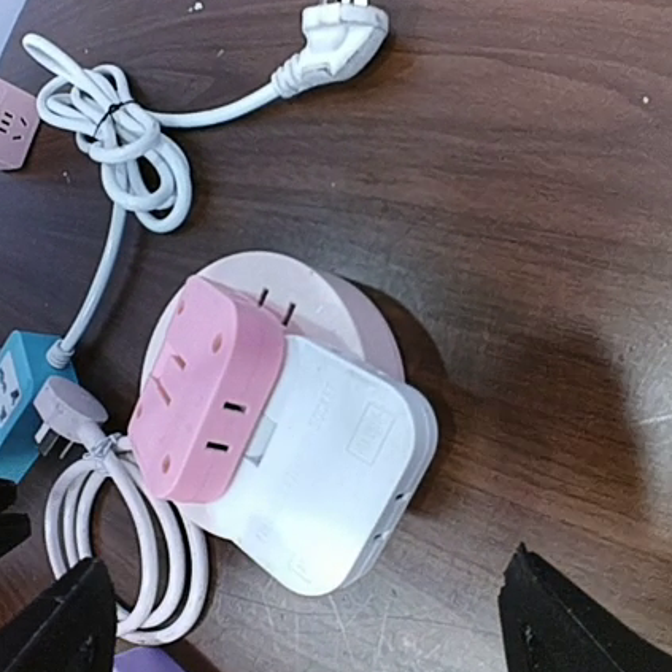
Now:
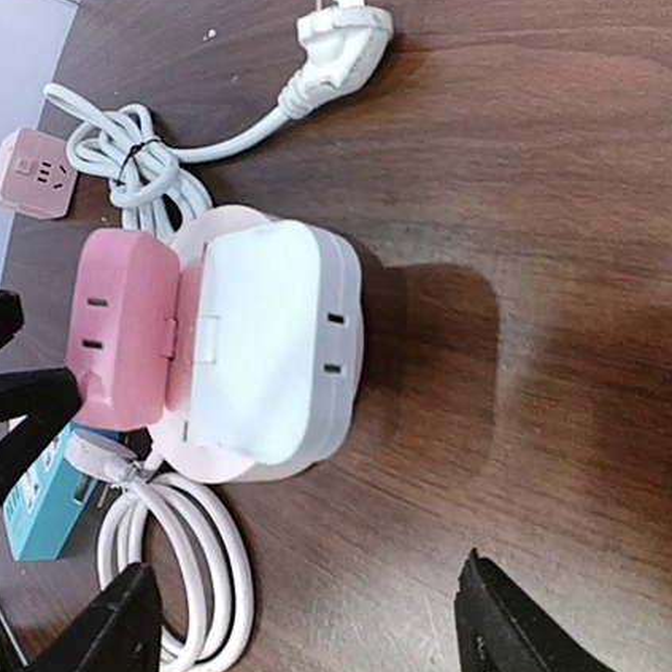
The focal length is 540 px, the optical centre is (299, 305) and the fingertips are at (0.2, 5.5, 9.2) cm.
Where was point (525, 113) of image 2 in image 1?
[501, 120]
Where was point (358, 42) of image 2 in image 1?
[358, 37]
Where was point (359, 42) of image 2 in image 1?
[360, 37]
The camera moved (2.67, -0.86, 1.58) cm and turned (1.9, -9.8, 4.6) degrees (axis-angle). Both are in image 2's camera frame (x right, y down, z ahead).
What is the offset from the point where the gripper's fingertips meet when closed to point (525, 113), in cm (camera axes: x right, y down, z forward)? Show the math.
Match in image 1: (501, 120)
Lens distortion: large, but it mostly cancels out here
Corrected for the turn = (501, 120) rotated by (-1.9, 9.8, -4.6) degrees = (595, 105)
Disparity in x = 595 - 525 = 70 px
Pixels from centre = 595 - 299 = 296 px
Depth = (focal length * move right - pixels from centre * move ahead) / disparity = (540 * 2.67 - 296 * 1.58) / 70 = (1441.8 - 467.68) / 70 = 974.12 / 70 = 13.9 cm
Right of the camera ~ 6.5 cm
Down from the camera ~ -5.5 cm
From the fingertips = (right, down, depth) - fingertips = (6.5, -5.5, 13.9) - (0.2, 5.5, 9.2) = (6.3, -11.0, 4.7) cm
Would closing now pinch that exact spot? no
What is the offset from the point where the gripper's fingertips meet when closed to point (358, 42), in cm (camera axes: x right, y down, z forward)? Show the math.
Match in image 1: (358, 37)
Lens distortion: large, but it mostly cancels out here
Corrected for the turn = (358, 37) rotated by (-1.9, 9.8, -4.6) degrees = (431, 44)
Disparity in x = 431 - 358 = 73 px
Pixels from centre = 431 - 299 = 132 px
Depth = (focal length * move right - pixels from centre * move ahead) / disparity = (540 * 2.67 - 132 * 1.58) / 73 = (1441.8 - 208.56) / 73 = 1233.24 / 73 = 16.9 cm
Right of the camera ~ 2.0 cm
Down from the camera ~ -9.0 cm
From the fingertips = (right, down, depth) - fingertips = (2.0, -9.0, 16.9) - (0.2, 5.5, 9.2) = (1.8, -14.5, 7.7) cm
Would closing now pinch that exact spot? no
